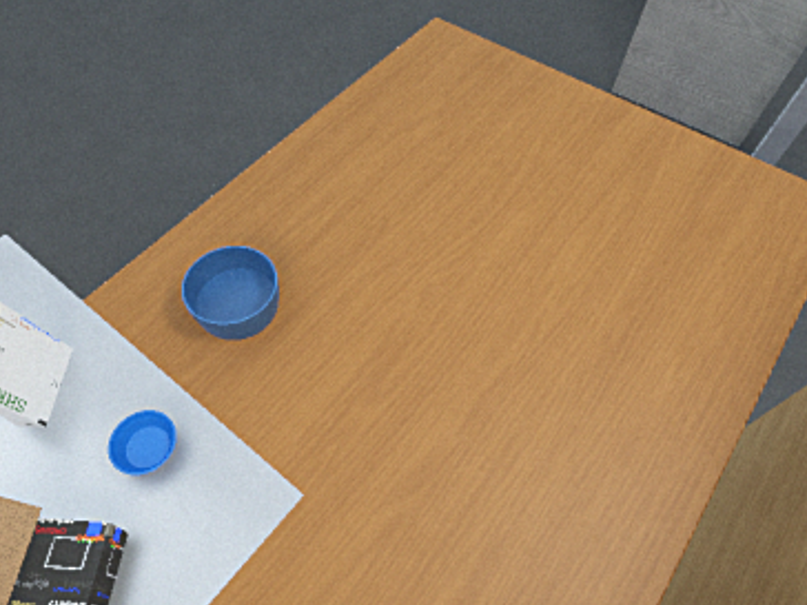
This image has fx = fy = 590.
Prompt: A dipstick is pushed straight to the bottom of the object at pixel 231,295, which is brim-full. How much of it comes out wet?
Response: 30 mm

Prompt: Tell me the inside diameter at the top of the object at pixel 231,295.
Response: 82 mm

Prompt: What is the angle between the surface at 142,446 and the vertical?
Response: 89 deg

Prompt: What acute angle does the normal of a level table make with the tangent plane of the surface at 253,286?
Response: 89 deg

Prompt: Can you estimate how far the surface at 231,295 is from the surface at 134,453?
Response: 163 mm

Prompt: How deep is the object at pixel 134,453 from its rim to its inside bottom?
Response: 13 mm

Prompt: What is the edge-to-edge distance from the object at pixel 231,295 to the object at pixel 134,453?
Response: 82 mm

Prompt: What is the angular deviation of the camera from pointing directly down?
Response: 33 deg

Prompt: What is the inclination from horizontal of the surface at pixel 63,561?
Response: 0 deg

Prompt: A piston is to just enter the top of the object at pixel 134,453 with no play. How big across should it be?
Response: 50 mm

